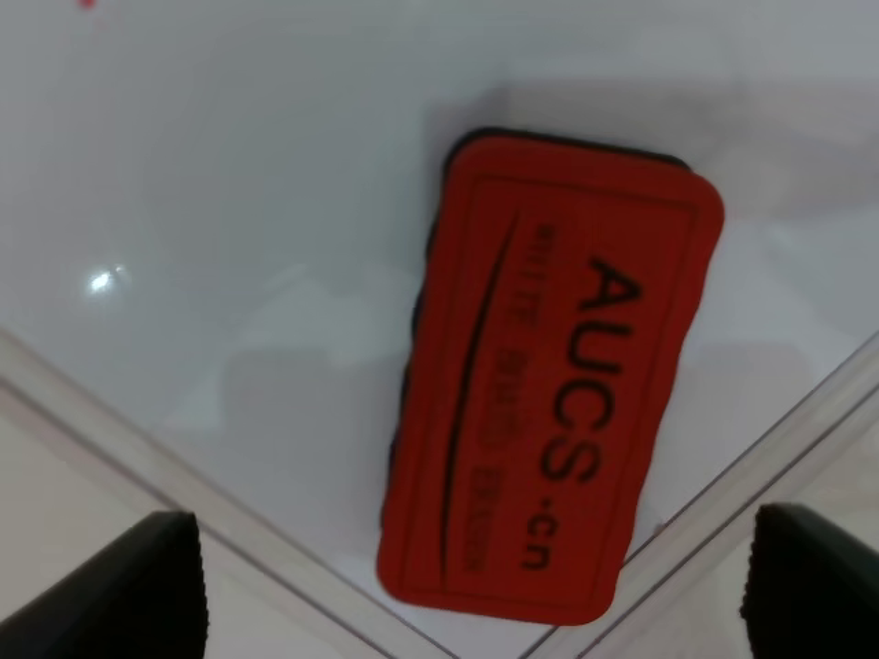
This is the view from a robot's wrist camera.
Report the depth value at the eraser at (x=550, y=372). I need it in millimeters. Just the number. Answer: 176
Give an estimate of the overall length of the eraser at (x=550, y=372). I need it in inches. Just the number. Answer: 4.3
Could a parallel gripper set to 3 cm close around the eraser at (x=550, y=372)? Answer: no
